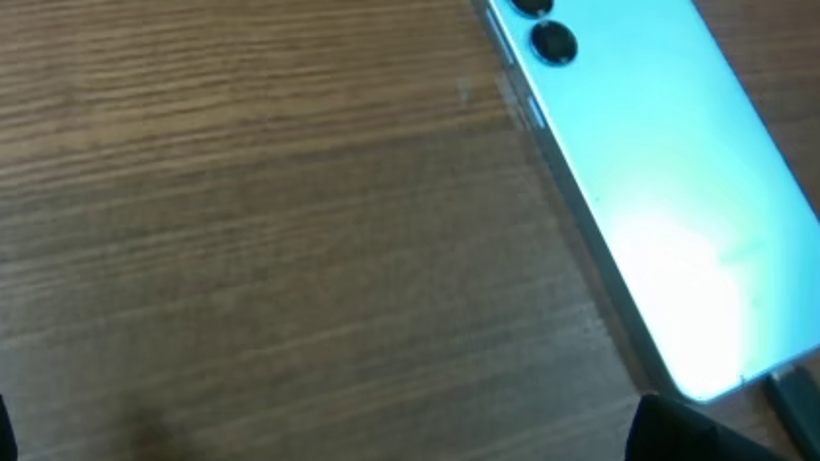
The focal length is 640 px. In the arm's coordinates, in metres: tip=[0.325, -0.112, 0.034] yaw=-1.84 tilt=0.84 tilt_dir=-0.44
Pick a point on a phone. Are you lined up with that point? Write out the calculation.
Phone: at (723, 270)
Spot straight below the gripper: (285, 432)
Offset right in the image ≈ 0.117 m
Offset up in the image ≈ 0.043 m
Image right, in the arm's axes = (cos(yaw), sin(yaw)) = (cos(-1.84), sin(-1.84)) = (-0.266, -0.964)
Image up, in the arm's axes = (-sin(yaw), cos(yaw)) = (0.964, -0.266)
Move = offset right × image right + offset up × image up = 0.117 × (-0.266, -0.964) + 0.043 × (0.964, -0.266) = (0.010, -0.124) m
New position = tip + move = (0.325, -0.112) + (0.010, -0.124) = (0.335, -0.236) m
Distance to move = √(0.010² + (-0.124)²) = 0.124 m
Lined up (within 0.02 m)? 0.124 ≥ 0.02, so no
